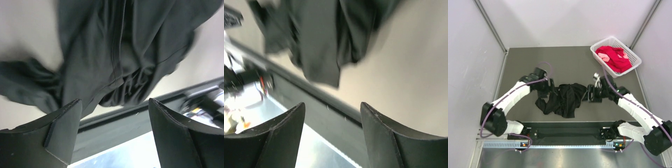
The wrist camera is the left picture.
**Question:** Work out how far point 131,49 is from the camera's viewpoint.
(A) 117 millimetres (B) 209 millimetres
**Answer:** B

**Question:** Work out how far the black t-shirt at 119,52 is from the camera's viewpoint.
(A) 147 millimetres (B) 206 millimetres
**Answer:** B

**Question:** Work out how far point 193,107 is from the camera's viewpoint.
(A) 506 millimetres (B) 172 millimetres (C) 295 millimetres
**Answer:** A

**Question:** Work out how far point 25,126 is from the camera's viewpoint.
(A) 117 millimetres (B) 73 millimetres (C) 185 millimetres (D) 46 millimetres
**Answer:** B

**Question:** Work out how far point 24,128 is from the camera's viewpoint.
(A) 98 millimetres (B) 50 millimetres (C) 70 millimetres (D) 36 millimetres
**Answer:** C

